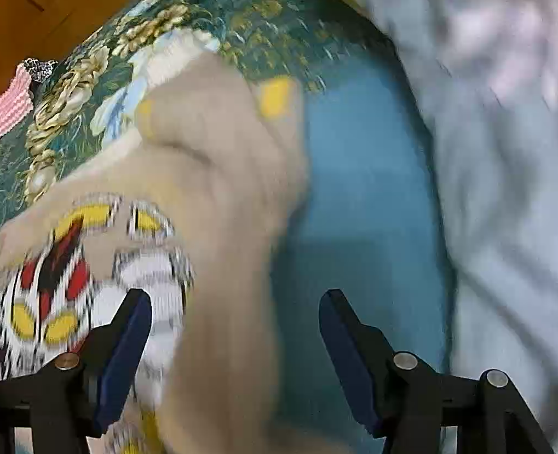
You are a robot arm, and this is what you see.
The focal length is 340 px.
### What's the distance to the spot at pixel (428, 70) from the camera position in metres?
Somewhere near 0.171 m.

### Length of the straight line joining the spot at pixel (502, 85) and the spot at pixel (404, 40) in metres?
I get 0.077 m.

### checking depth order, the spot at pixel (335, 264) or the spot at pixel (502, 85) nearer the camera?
The spot at pixel (502, 85) is the nearer one.

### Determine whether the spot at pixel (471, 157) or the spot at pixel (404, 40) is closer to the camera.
That's the spot at pixel (471, 157).

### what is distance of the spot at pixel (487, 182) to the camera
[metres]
I'd estimate 0.145 m.

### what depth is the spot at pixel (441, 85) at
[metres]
Its depth is about 0.165 m.

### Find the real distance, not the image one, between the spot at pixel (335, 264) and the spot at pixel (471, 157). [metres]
0.104 m

